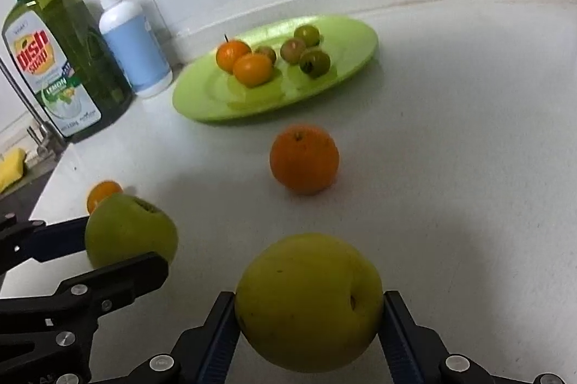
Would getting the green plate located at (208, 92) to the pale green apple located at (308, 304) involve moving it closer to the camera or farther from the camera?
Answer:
closer
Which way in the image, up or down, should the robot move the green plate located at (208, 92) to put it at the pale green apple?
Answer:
down
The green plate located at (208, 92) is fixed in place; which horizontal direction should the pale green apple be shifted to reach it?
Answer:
left
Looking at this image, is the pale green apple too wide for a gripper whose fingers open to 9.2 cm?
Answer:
no
